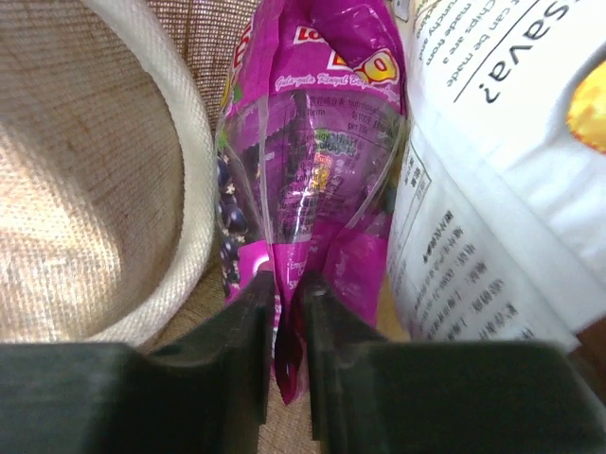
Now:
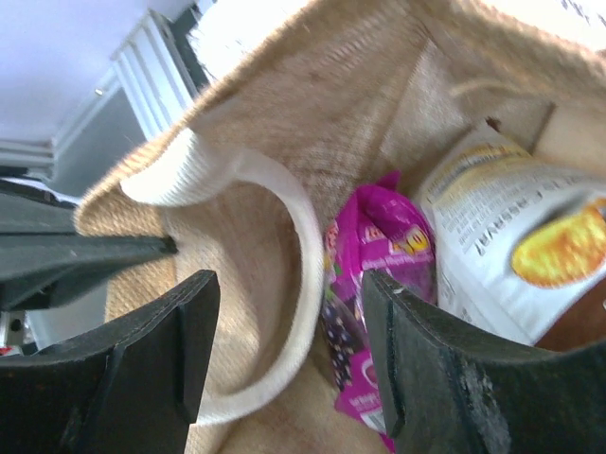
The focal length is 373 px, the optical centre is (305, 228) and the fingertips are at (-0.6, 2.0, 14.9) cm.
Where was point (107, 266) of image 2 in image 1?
out of view
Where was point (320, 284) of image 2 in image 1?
[208, 151]
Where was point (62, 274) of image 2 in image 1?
out of view
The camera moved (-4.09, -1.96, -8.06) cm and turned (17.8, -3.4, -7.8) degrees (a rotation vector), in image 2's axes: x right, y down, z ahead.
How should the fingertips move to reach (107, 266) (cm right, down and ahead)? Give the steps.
Match in image 1: out of view, so can't triangulate
Depth by eye ≈ 15.7 cm
Right of the camera = (x − centre x) × depth / focal length = (107 − 305) × 15.7 / 373 = -8.3 cm
Down from the camera = (y − centre y) × depth / focal length = (266 − 228) × 15.7 / 373 = 1.6 cm
Offset = (right, down, depth) − fingertips = (-8.3, 1.6, 15.7) − (-0.6, 2.0, 14.9) = (-7.7, -0.4, 0.8) cm
Between the fingers? no
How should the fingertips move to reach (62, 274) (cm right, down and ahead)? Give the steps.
Match in image 1: out of view, so can't triangulate
Depth by eye ≈ 15.1 cm
Right of the camera ≈ -10.0 cm
Down from the camera ≈ 1.9 cm
Offset = (right, down, depth) − fingertips = (-10.0, 1.9, 15.1) − (-0.6, 2.0, 14.9) = (-9.4, -0.1, 0.2) cm
Between the fingers? no
